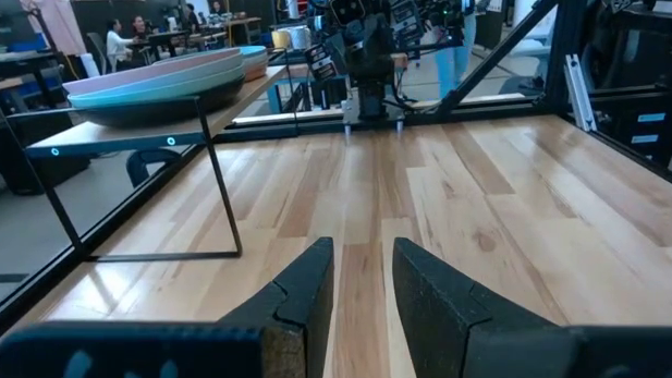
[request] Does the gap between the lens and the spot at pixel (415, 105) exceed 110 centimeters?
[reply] no
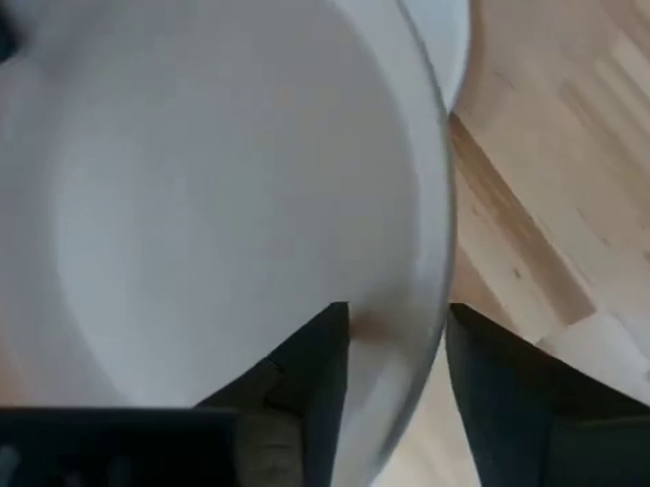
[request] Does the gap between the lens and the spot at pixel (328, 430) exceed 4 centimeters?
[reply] yes
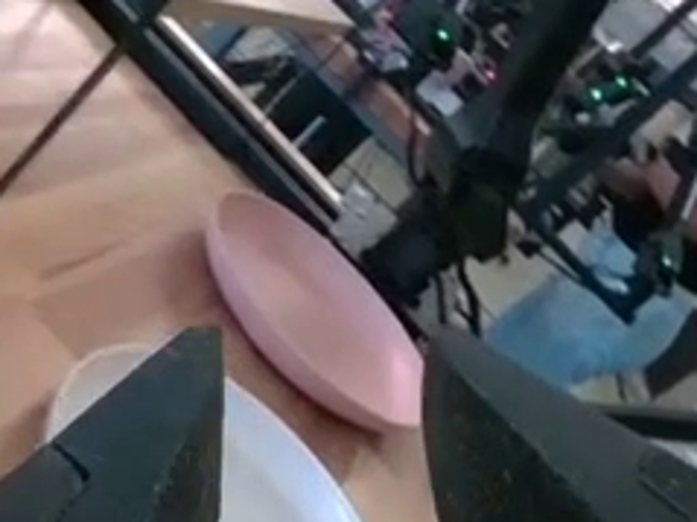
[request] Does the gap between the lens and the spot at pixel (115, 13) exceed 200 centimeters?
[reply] no
